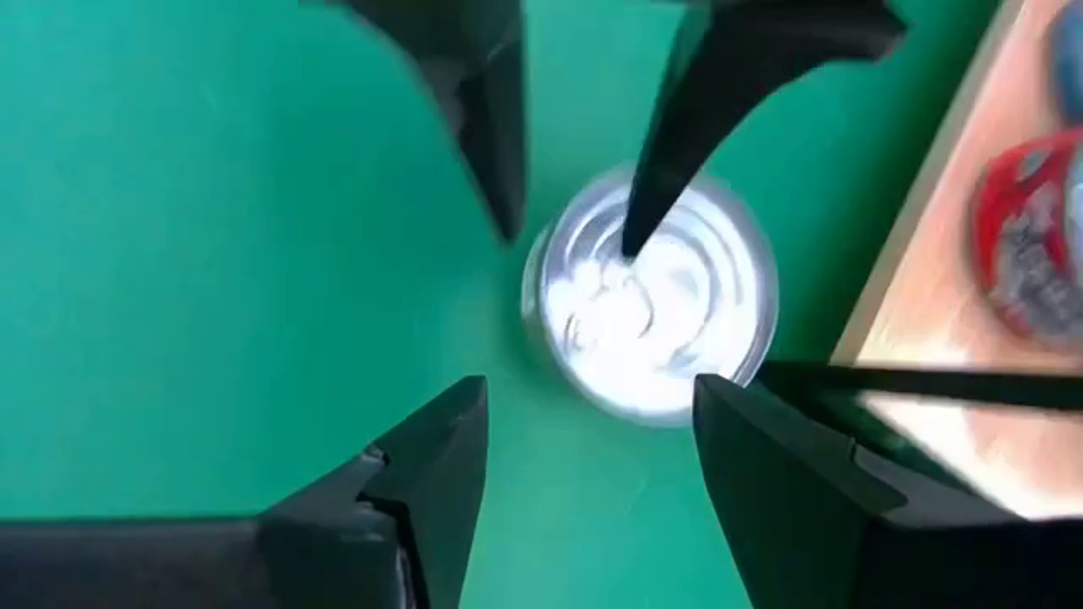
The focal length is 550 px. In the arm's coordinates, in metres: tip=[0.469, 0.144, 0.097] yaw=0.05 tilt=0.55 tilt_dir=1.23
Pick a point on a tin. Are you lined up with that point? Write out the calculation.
Tin: at (655, 320)
Where the gripper would land: (513, 391)
Offset right in the picture ~ 0.035 m
Offset up in the picture ~ 0.021 m
Picture right, in the arm's axes = (cos(yaw), sin(yaw)) = (cos(0.05), sin(0.05)) = (0.999, 0.050)
Picture up, in the arm's axes = (-sin(yaw), cos(yaw)) = (-0.050, 0.999)
Move = offset right * picture right + offset up * picture up = 0.035 * (0.999, 0.050) + 0.021 * (-0.050, 0.999) = (0.034, 0.023) m
Goal = tip + move = (0.469, 0.144) + (0.034, 0.023) = (0.503, 0.167) m
Length of the move = sqrt(0.034**2 + 0.023**2) = 0.041 m
Lined up (within 0.02 m)? 0.041 >= 0.02, so no
